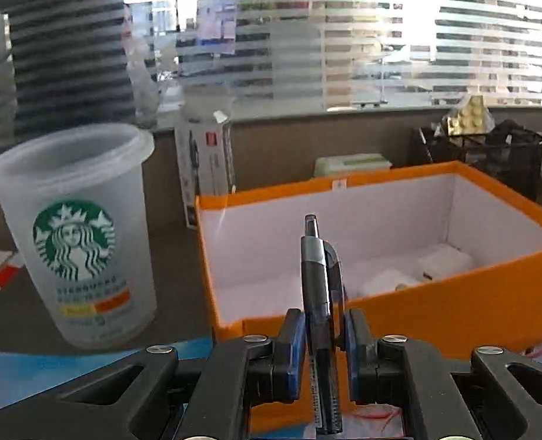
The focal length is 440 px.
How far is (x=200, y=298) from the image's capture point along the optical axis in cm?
44.1

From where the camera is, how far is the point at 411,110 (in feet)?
1.927

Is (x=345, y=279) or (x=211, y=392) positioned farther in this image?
(x=345, y=279)

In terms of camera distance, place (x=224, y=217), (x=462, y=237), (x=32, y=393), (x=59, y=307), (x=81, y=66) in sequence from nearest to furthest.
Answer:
(x=32, y=393), (x=59, y=307), (x=224, y=217), (x=462, y=237), (x=81, y=66)

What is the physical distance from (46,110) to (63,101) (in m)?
0.028

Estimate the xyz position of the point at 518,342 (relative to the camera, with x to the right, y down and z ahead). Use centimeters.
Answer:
(19.5, 10.1, 30.1)

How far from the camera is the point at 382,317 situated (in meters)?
0.255

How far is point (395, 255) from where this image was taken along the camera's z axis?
1.579 feet

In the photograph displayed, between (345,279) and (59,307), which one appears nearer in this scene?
(59,307)

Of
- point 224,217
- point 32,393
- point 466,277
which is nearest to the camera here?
point 466,277

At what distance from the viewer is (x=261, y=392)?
96 mm

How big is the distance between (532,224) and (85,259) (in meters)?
0.385

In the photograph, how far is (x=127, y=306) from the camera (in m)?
0.373

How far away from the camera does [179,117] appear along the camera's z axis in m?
0.519

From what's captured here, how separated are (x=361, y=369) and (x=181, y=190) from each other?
1.674 feet

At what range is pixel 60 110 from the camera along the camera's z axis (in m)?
0.522

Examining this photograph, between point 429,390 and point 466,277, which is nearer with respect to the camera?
point 429,390

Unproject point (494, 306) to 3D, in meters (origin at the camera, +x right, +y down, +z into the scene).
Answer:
(0.155, 0.062, 0.275)

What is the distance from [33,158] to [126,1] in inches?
9.38

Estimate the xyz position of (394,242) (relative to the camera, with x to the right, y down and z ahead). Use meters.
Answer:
(0.137, 0.026, 0.473)

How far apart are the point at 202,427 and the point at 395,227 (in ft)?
1.398

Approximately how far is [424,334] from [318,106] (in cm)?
38.5

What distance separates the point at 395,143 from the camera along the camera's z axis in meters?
0.602
